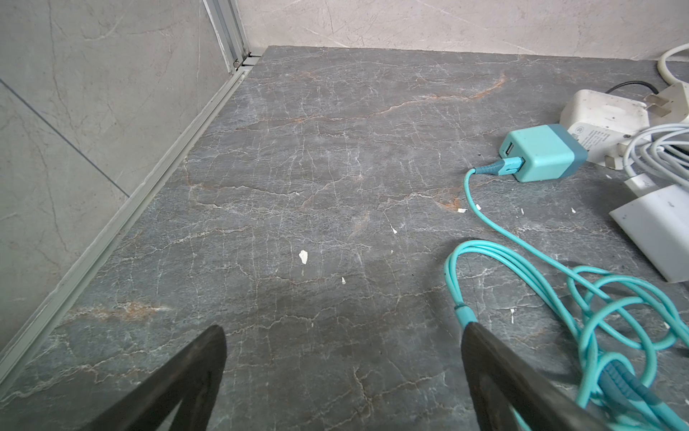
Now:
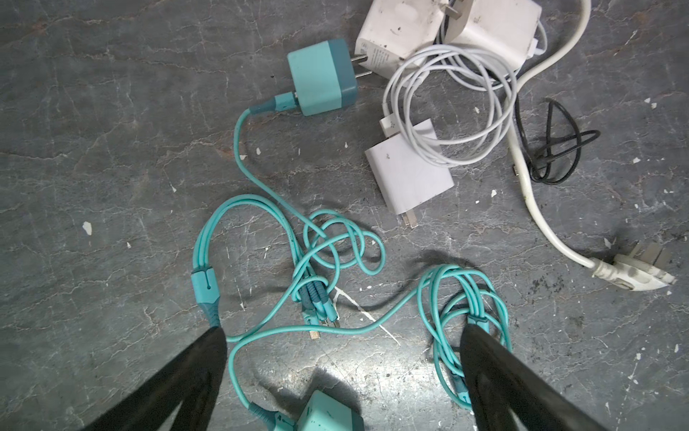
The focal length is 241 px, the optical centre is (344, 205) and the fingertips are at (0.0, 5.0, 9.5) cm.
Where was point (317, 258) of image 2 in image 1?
[608, 327]
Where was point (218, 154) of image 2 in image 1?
[438, 205]
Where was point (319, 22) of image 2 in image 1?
[511, 125]
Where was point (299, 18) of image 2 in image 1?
[493, 123]
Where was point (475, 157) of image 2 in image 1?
out of view
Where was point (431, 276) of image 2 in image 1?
out of view
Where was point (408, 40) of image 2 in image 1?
[628, 124]
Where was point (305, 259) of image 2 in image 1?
[592, 327]
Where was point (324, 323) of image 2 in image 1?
out of view
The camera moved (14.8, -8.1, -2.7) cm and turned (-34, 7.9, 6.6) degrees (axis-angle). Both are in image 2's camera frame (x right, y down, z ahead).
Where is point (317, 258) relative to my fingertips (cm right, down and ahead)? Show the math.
Match in image 1: (608, 327)
Lens distortion: small
Without the rotation = (608, 327) rotated by (34, -7.9, -6.6) degrees = (533, 147)
Disparity in x = 533 - 317 = 216 px
Pixels from centre = 533 - 344 = 189 px
Depth = (focal length * move right - pixels from centre * move ahead) / disparity = (241 * 14.8 - 189 * (-2.7)) / 216 = (3566.8 - (-510.3)) / 216 = 4077.1 / 216 = 18.9 cm
Right of the camera ~ -2.1 cm
Down from the camera ~ 3.9 cm
Offset = (right, down, depth) - fingertips = (-2.1, 3.9, 18.9) - (0.0, 5.0, 9.5) = (-2.1, -1.1, 9.4) cm
Would the fingertips close on that exact spot? no
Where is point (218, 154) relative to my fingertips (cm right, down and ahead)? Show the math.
Match in image 1: (438, 205)
Lens distortion: small
Without the rotation = (438, 205) rotated by (34, -7.9, -6.6) degrees = (406, 35)
Disparity in x = 406 - 218 = 188 px
Pixels from centre = 406 - 344 = 62 px
Depth = (focal length * move right - pixels from centre * move ahead) / disparity = (241 * 14.8 - 62 * (-2.7)) / 188 = (3566.8 - (-167.4)) / 188 = 3734.2 / 188 = 19.9 cm
Right of the camera ~ -10.4 cm
Down from the camera ~ -4.0 cm
Offset = (right, down, depth) - fingertips = (-10.4, -4.0, 19.9) - (0.0, 5.0, 9.5) = (-10.4, -9.0, 10.4) cm
Would the fingertips close on that exact spot? no
